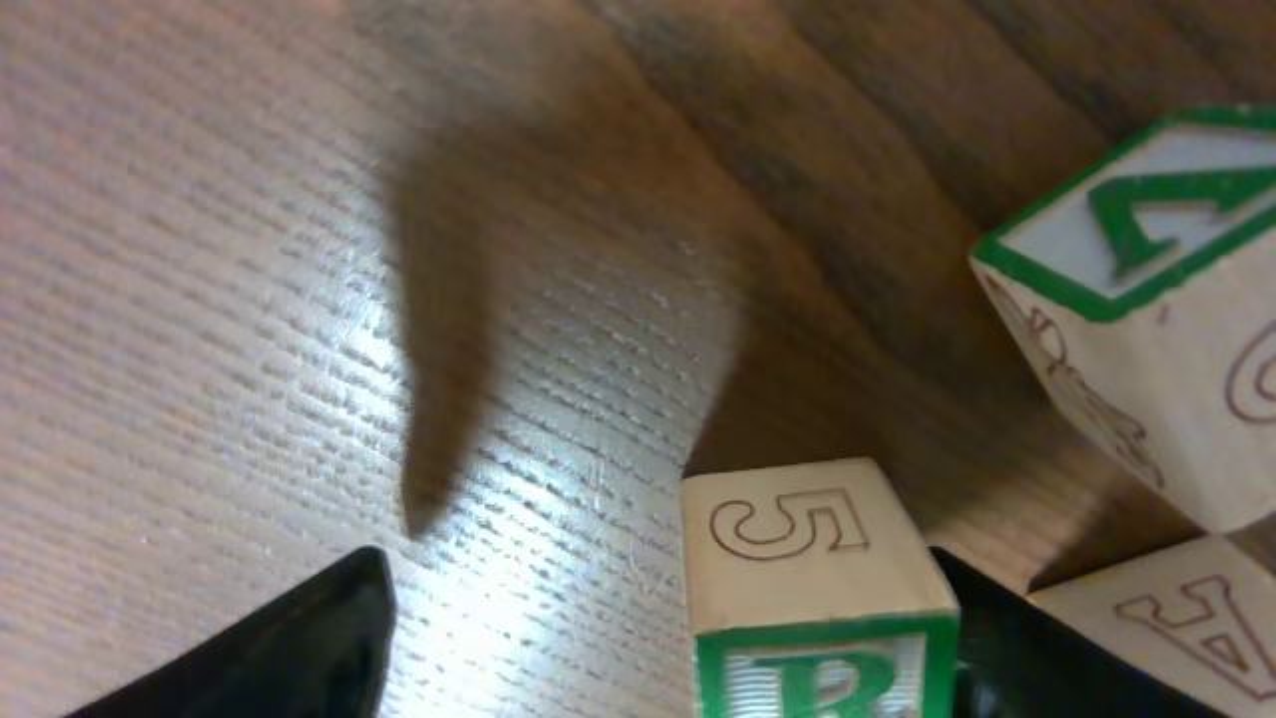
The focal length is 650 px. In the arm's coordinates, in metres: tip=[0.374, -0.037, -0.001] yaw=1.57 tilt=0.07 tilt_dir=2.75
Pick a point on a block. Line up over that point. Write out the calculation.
Block: pixel (822, 605)
Spot straight below the gripper: (635, 547)
Error right in the picture ≈ 0.021 m
Error up in the picture ≈ 0.014 m (measured parallel to the ground, though from here the point appears below the landing spot)
Picture right, in the arm's axes = (cos(yaw), sin(yaw)) = (cos(1.57), sin(1.57)) = (0.001, 1.000)
Picture up, in the arm's axes = (-sin(yaw), cos(yaw)) = (-1.000, 0.001)
Move = error right × picture right + error up × picture up = 0.021 × (0.001, 1.000) + 0.014 × (-1.000, 0.001) = (-0.014, 0.021) m
Target = tip + move = (0.374, -0.037) + (-0.014, 0.021) = (0.360, -0.016) m
Distance to move = √((-0.014)² + 0.021²) = 0.025 m
Lined up to begin with (within 0.02 m)? 0.025 ≥ 0.02, so no
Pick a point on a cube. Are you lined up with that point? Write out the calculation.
Cube: pixel (1171, 609)
Spot straight below the gripper: (635, 547)
Error right in the picture ≈ 0.079 m
Error up in the picture ≈ -0.002 m
Picture right, in the arm's axes = (cos(yaw), sin(yaw)) = (cos(1.57), sin(1.57)) = (0.001, 1.000)
Picture up, in the arm's axes = (-sin(yaw), cos(yaw)) = (-1.000, 0.001)
Move = error right × picture right + error up × picture up = 0.079 × (0.001, 1.000) + (-0.002) × (-1.000, 0.001) = (0.002, 0.079) m
Target = tip + move = (0.374, -0.037) + (0.002, 0.079) = (0.376, 0.042) m
Distance to move = √(0.002² + 0.079²) = 0.079 m
Lined up (within 0.02 m)? 0.079 ≥ 0.02, so no
